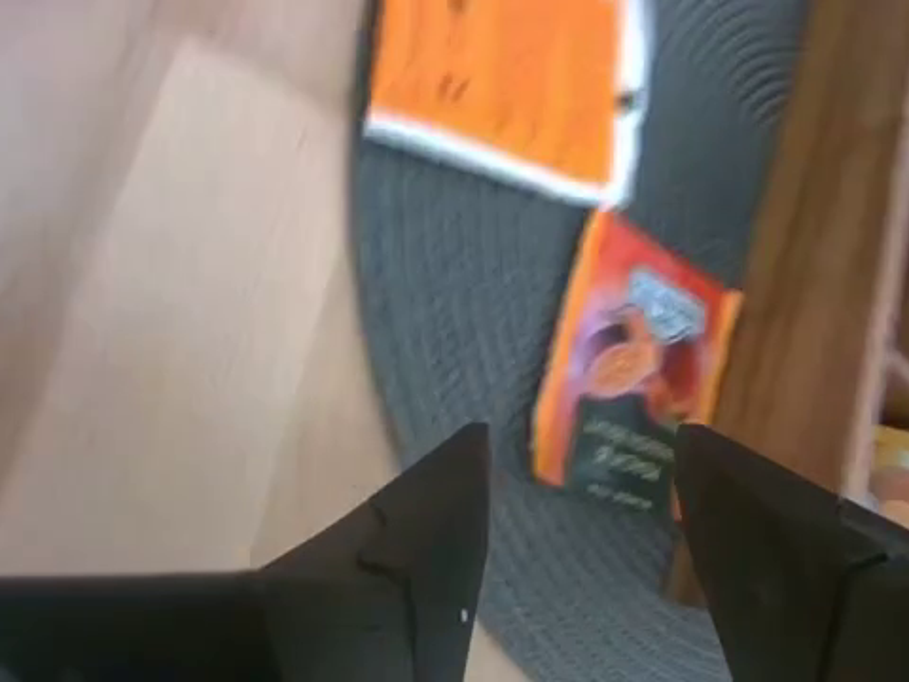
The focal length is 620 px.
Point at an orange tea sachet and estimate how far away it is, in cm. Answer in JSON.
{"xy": [648, 311], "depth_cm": 17.5}
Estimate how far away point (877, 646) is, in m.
0.06
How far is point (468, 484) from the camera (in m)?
0.08
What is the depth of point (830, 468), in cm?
16.2
